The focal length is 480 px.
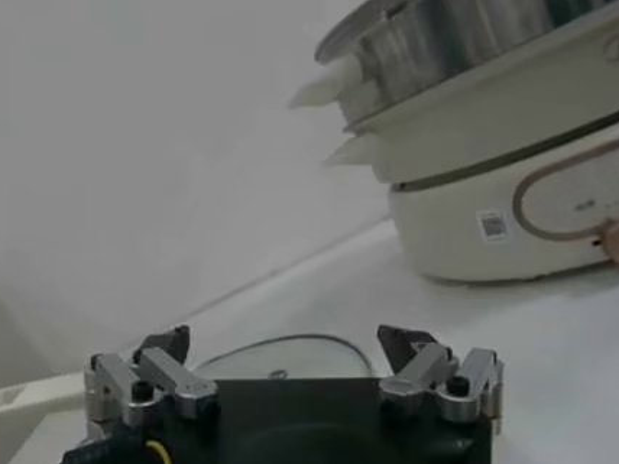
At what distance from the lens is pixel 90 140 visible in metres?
0.652

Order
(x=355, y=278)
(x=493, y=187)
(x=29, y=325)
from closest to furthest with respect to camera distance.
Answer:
(x=493, y=187)
(x=355, y=278)
(x=29, y=325)

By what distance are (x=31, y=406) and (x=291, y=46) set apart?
574mm

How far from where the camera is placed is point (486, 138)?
0.313 m

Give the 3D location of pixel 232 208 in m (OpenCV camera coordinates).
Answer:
(-0.117, -0.035, 0.707)

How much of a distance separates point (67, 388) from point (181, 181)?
42.2 centimetres

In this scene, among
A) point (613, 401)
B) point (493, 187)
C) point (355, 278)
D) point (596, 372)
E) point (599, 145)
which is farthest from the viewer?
point (355, 278)

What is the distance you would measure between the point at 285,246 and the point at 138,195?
0.233 m

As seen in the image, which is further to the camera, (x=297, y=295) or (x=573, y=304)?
(x=297, y=295)

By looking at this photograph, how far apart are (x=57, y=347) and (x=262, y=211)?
37.3 cm

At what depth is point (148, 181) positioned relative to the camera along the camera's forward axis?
677 millimetres

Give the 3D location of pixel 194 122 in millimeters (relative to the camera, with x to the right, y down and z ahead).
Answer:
(-168, -160, 678)

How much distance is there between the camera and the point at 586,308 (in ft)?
0.950

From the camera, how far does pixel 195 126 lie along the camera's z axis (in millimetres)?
679

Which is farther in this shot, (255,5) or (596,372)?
(255,5)

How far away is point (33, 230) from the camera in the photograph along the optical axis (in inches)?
25.72

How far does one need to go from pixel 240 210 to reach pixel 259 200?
0.105ft

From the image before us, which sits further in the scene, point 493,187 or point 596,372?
point 493,187

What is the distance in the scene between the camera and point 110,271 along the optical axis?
26.94 inches

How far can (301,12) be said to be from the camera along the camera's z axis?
27.00 inches

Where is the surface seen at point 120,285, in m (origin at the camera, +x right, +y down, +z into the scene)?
(-0.284, 0.080, 0.690)

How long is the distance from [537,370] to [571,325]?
0.042 metres

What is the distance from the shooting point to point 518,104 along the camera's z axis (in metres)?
0.298
